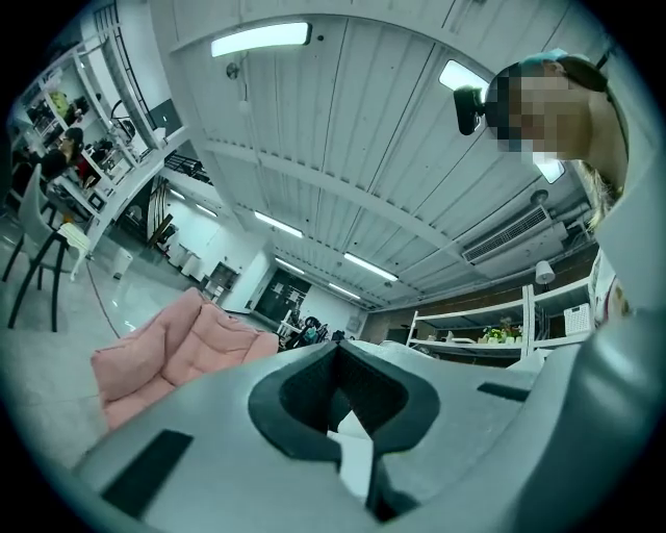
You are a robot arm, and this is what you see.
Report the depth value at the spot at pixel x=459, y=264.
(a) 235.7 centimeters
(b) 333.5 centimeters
a
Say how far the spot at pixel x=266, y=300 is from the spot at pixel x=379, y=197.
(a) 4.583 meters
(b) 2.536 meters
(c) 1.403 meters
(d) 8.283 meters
a
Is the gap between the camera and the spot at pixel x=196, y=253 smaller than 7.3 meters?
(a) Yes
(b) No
a
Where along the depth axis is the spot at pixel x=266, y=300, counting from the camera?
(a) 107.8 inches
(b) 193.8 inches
b
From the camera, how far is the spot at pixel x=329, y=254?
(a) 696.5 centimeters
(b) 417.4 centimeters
b
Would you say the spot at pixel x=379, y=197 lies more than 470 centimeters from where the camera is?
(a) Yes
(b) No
b
